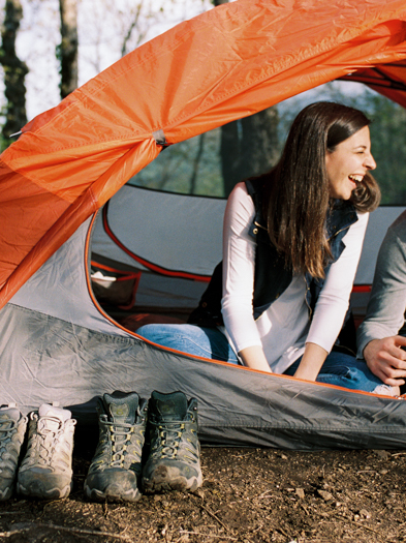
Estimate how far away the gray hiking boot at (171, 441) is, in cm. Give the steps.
Edges: (173, 392), (173, 490)
True size ~ 24.6 cm
Size in the image = 490 - 392 = 98 px
Focal length ~ 560 px
Depth = focal length * true size / size in the image = 560 * 24.6 / 98 = 140.6 cm
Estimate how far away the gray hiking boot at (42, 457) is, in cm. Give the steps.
Edges: (54, 403), (47, 498)
True size ~ 23.6 cm
Size in the image = sqrt((54 - 47)**2 + (498 - 403)**2) = 95 px
Depth = focal length * true size / size in the image = 560 * 23.6 / 95 = 139.1 cm
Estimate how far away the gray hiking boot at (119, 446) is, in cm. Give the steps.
Edges: (119, 391), (110, 501)
True size ~ 27.5 cm
Size in the image = sqrt((119 - 110)**2 + (501 - 391)**2) = 110 px
Depth = focal length * true size / size in the image = 560 * 27.5 / 110 = 140.0 cm
